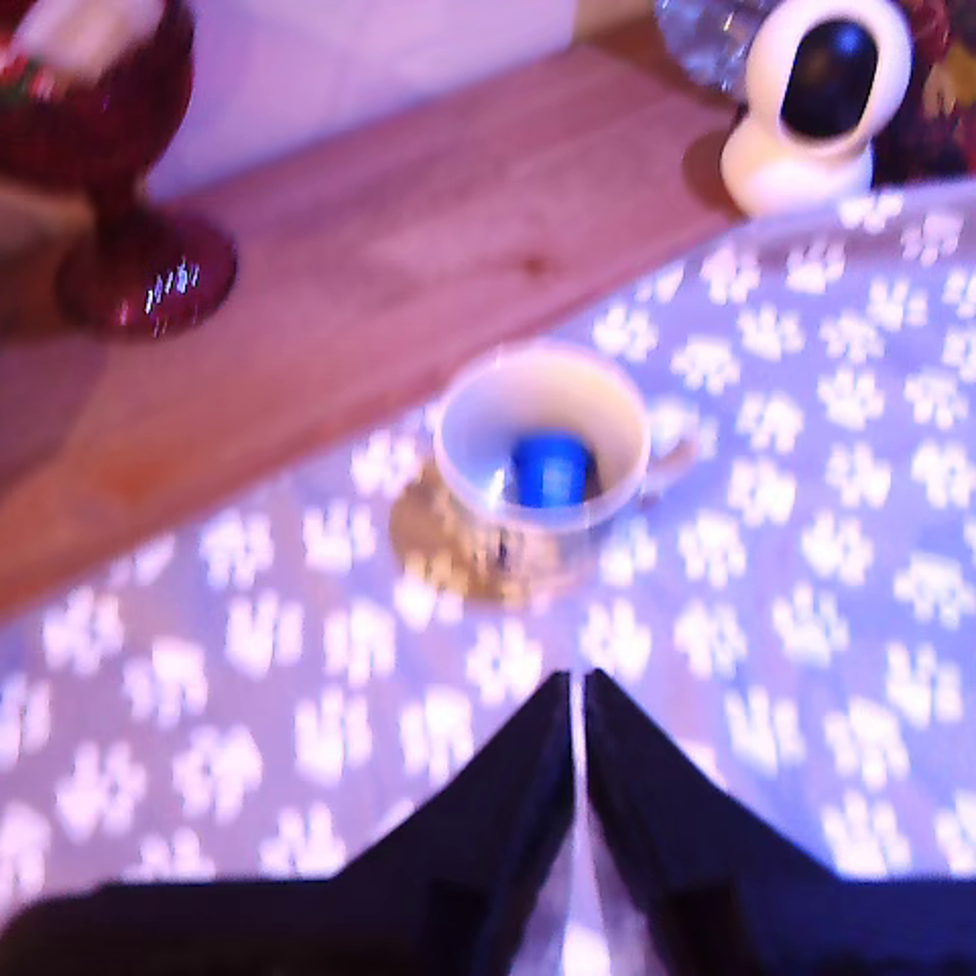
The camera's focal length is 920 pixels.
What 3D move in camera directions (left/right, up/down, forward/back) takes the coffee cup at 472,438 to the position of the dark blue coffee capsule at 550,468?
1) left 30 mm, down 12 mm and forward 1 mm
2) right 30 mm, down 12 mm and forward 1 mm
2)
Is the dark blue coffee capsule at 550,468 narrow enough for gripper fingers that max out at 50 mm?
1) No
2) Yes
2)
